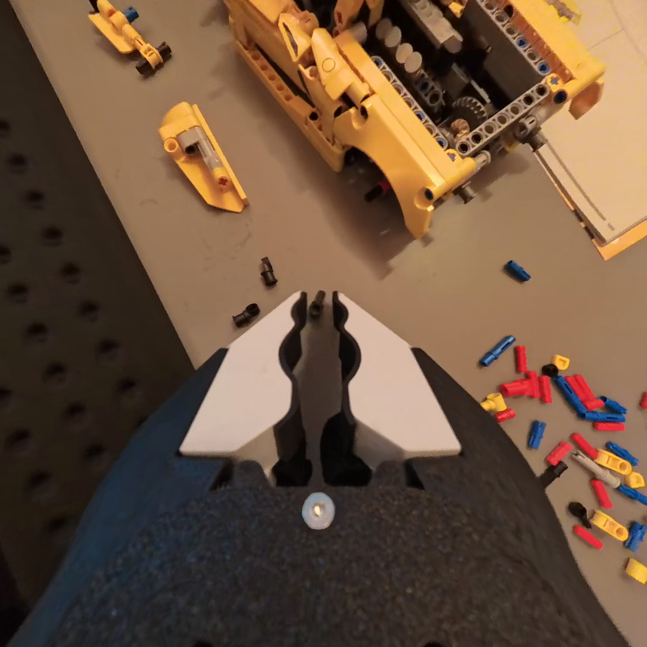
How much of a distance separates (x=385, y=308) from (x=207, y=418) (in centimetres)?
11.8

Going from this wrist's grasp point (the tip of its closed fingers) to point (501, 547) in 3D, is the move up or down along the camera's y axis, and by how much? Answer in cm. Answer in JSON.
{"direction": "down", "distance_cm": 5.2}

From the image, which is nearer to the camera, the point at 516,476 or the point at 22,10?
the point at 516,476

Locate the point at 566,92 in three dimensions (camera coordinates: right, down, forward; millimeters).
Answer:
(112, -106, 125)

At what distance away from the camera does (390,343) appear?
97mm

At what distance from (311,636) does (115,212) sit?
20.2 cm

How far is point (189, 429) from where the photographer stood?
68mm

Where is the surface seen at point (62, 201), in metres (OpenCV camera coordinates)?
(-0.136, -0.064, 0.141)

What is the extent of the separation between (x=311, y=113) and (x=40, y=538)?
9.75 inches

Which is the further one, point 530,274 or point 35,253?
point 530,274

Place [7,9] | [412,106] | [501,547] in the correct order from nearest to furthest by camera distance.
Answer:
[501,547]
[412,106]
[7,9]

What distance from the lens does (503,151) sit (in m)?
0.159

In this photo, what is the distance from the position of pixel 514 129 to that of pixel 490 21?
0.165 feet

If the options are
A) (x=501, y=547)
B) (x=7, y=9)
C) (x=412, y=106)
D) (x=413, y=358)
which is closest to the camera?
(x=501, y=547)

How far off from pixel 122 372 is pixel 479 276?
0.204 metres

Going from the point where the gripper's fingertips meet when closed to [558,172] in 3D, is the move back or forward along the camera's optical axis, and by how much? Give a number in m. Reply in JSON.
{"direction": "forward", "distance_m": 0.019}

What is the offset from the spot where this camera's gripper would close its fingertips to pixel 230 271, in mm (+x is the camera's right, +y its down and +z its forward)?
(-54, -16, 8)

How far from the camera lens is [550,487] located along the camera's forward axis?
15.6 cm

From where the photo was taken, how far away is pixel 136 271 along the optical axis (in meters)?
0.151

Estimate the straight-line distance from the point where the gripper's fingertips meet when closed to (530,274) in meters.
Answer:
0.130

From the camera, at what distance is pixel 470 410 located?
73mm

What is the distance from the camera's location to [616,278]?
0.168 m

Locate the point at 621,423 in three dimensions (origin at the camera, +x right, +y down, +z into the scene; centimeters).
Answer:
(17.3, 5.8, 15.8)

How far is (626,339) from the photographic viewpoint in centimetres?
16.5

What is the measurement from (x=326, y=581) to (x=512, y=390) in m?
0.155

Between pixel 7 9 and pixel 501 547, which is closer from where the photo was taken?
pixel 501 547

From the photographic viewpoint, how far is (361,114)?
0.415 feet
